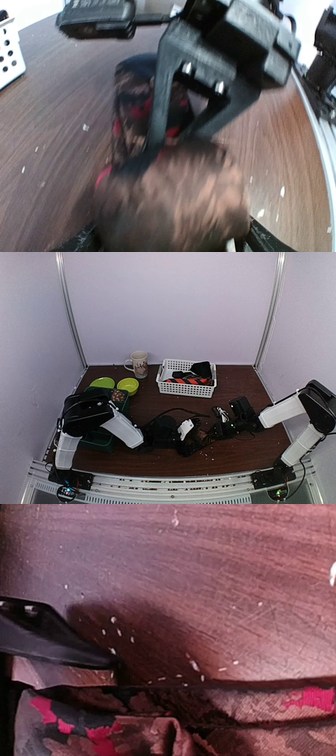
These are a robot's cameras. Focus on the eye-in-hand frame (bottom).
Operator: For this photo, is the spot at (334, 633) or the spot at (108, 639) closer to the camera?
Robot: spot at (334, 633)
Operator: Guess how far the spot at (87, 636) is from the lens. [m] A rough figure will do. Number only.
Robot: 0.16
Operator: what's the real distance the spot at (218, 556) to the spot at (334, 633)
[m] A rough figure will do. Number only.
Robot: 0.04
